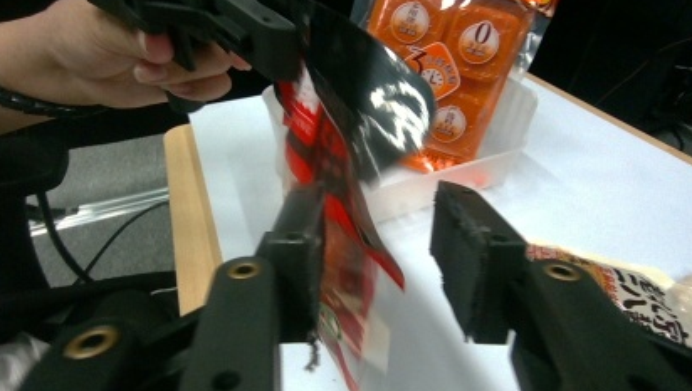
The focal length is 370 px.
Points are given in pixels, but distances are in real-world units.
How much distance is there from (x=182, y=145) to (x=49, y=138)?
13.7 cm

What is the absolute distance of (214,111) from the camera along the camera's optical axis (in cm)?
50.2

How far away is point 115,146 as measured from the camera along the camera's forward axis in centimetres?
156.8

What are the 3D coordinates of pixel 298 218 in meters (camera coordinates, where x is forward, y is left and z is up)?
(0.080, 0.011, -0.005)

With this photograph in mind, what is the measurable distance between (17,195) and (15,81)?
18.0 cm

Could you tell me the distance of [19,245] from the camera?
0.401 metres

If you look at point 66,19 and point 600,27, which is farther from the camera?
point 600,27

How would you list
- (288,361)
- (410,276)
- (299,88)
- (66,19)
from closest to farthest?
(299,88) < (66,19) < (288,361) < (410,276)

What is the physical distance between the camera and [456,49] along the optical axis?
1.135 ft

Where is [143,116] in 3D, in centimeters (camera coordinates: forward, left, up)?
(141.6, 79.2, 30.9)

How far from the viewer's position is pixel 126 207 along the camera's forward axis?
1.307 metres

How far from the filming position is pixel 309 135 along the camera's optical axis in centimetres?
13.8

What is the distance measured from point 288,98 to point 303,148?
0.073ft

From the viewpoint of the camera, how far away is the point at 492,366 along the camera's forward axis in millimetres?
243

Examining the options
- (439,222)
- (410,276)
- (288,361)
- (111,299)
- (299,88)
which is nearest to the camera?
(439,222)

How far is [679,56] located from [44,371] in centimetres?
172.6

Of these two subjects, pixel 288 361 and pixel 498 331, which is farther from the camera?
pixel 288 361

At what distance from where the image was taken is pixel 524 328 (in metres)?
0.071

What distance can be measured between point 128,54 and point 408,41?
250 millimetres

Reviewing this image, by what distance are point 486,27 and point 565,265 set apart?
325 mm

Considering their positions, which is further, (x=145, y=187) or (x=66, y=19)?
(x=145, y=187)

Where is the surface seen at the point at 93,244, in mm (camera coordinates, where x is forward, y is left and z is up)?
(1188, 832, -160)

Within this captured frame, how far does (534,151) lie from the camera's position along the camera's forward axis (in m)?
0.425
